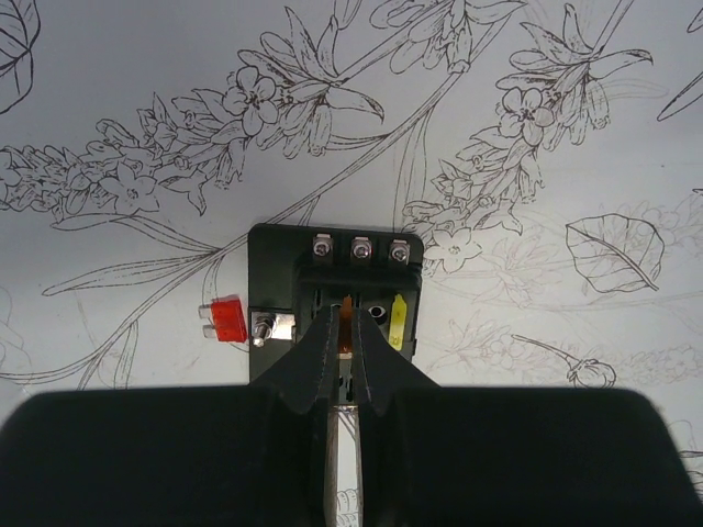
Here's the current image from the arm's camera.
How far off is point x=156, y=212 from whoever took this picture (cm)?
17.4 cm
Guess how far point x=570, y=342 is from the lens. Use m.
0.191 m
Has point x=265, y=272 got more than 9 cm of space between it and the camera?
Yes
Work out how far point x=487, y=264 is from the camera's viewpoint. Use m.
0.179 m
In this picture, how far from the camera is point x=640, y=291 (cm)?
18.2 cm
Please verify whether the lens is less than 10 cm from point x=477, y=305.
No
